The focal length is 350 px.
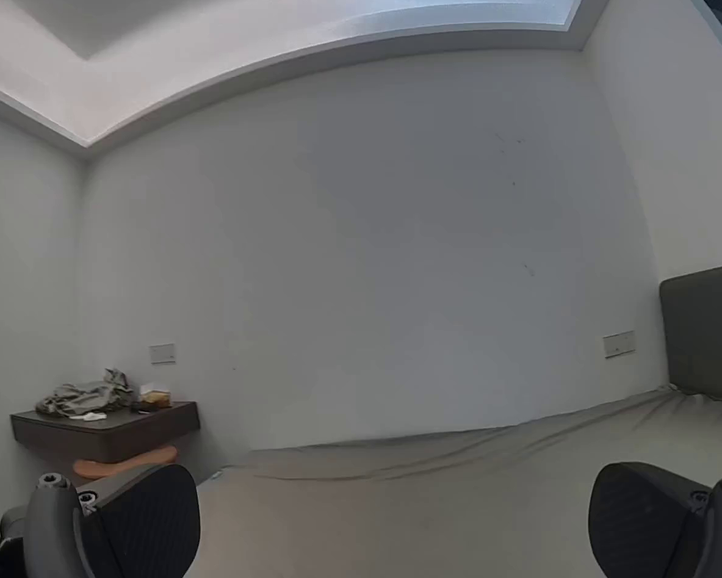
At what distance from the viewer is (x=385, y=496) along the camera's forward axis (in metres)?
0.884

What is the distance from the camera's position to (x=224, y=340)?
1558 mm

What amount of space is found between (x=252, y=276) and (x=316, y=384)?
567 millimetres

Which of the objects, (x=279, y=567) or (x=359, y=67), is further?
(x=359, y=67)

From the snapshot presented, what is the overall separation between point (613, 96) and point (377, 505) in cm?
207.1

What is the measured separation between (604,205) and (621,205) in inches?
3.99

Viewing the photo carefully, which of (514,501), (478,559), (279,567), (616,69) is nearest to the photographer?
(478,559)

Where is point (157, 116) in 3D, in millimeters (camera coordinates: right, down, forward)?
(-1232, -1024, 1696)

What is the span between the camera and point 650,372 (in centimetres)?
118.8

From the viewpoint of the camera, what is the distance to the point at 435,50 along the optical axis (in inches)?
59.78

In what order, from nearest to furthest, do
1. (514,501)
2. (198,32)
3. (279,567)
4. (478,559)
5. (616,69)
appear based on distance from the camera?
(478,559) → (279,567) → (514,501) → (616,69) → (198,32)

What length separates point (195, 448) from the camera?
60.42 inches

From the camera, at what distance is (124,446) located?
1.039m

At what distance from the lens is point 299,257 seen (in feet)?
5.031

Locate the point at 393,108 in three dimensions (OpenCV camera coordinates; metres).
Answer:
(0.142, -0.877, 1.539)

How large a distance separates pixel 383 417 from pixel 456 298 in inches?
23.06

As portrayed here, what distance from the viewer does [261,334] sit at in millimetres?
1528

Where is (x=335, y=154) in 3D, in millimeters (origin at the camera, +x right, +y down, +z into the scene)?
(-129, -632, 1560)

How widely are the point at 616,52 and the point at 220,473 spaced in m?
2.618

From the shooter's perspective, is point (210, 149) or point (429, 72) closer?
point (429, 72)

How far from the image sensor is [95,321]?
5.642 feet

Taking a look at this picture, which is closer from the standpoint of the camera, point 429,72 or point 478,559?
point 478,559

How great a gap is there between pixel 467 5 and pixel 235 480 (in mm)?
2500
